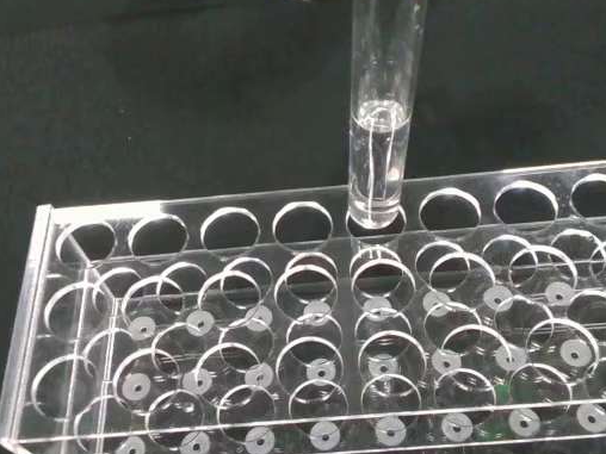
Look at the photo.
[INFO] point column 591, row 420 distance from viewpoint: 0.26 m
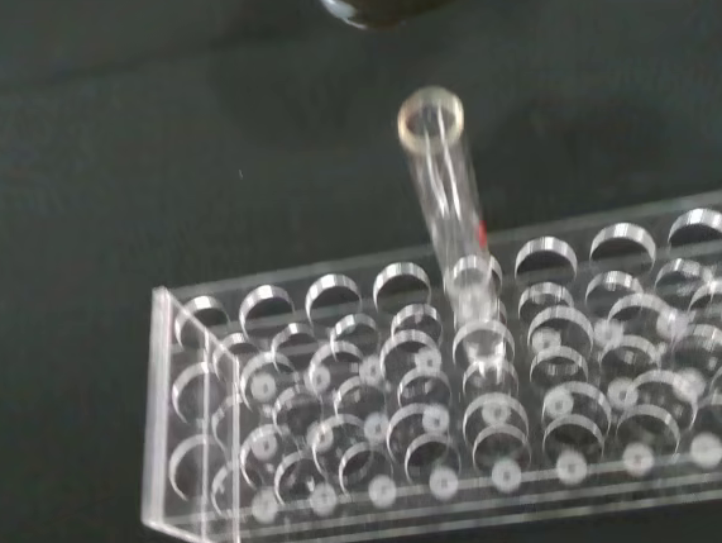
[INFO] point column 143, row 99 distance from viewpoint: 0.42 m
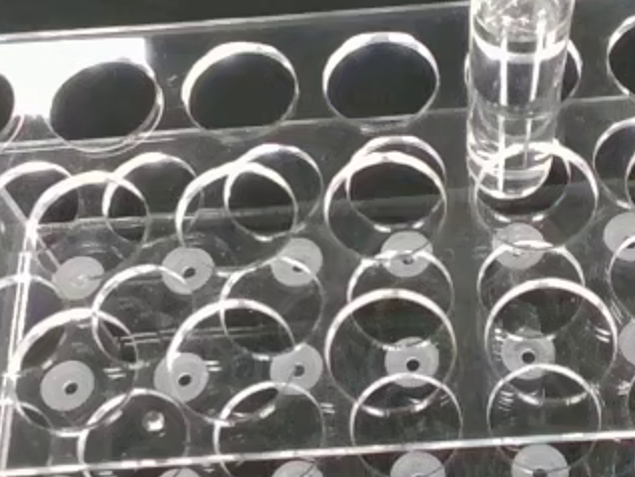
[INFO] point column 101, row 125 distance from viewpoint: 0.29 m
